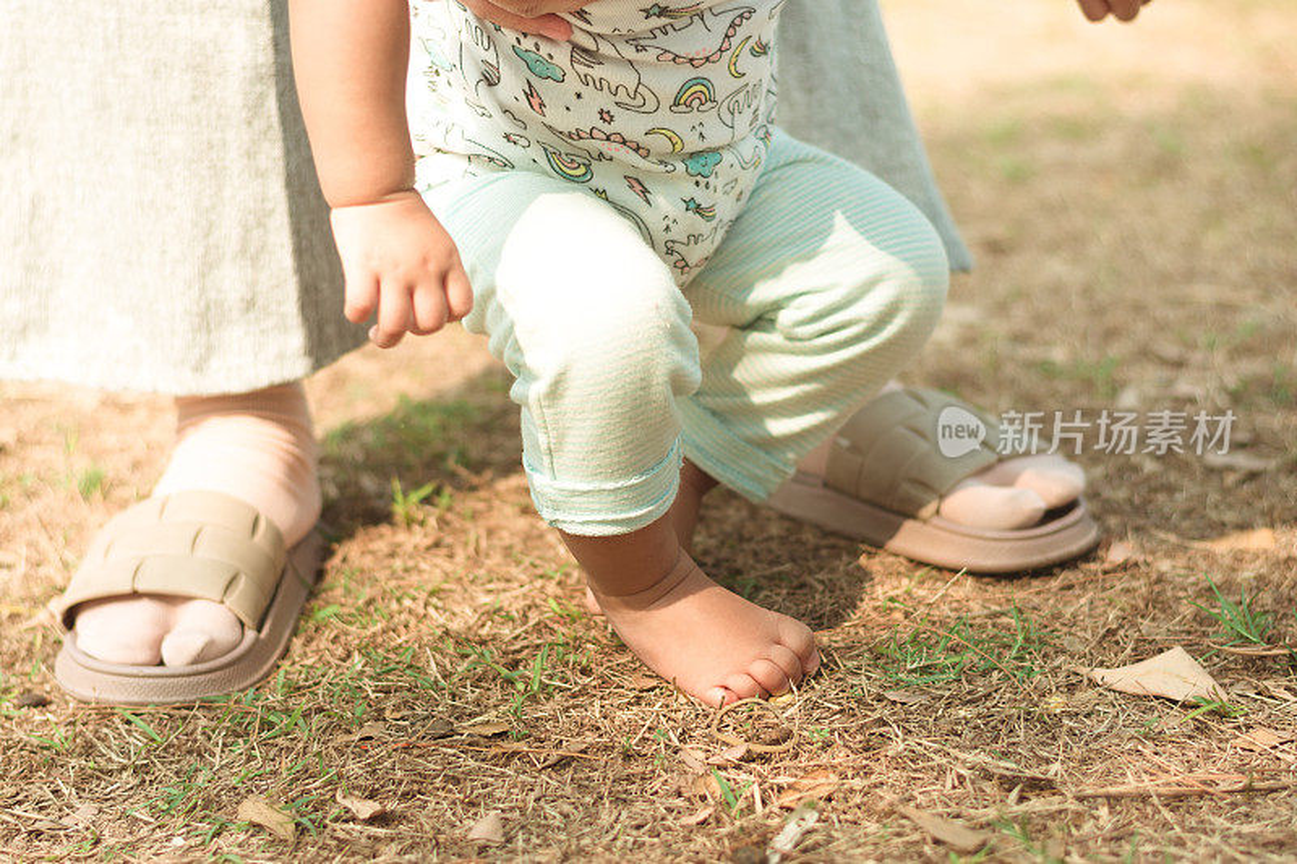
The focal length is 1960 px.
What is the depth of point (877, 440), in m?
1.168
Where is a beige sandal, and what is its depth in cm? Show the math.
Location: (913, 490)
Edge pixels: (796, 474), (1091, 548)
Apparent size = sqrt((1091 - 796)^2 + (548 - 474)^2) = 304 px
Actual size ≈ 17.9 cm
Depth = focal length * actual size / apparent size = 1960 * 17.9 / 304 = 115.4 cm
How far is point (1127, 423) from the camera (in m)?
1.298
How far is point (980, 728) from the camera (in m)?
0.964
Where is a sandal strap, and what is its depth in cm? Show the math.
Location: (184, 556)
Edge pixels: (78, 568), (284, 547)
Apparent size = sqrt((284 - 78)^2 + (568 - 547)^2) = 207 px
Actual size ≈ 11.3 cm
Depth = focal length * actual size / apparent size = 1960 * 11.3 / 207 = 107.0 cm
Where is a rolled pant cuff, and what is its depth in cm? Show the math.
Location: (608, 500)
Edge pixels: (537, 511), (678, 488)
Apparent size = sqrt((678 - 537)^2 + (511 - 488)^2) = 143 px
Actual size ≈ 7.1 cm
Depth = focal length * actual size / apparent size = 1960 * 7.1 / 143 = 97.3 cm
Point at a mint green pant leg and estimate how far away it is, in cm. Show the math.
Location: (806, 313)
Edge pixels: (728, 485), (868, 174)
Apparent size = sqrt((868 - 728)^2 + (485 - 174)^2) = 341 px
Actual size ≈ 18.6 cm
Depth = focal length * actual size / apparent size = 1960 * 18.6 / 341 = 106.9 cm
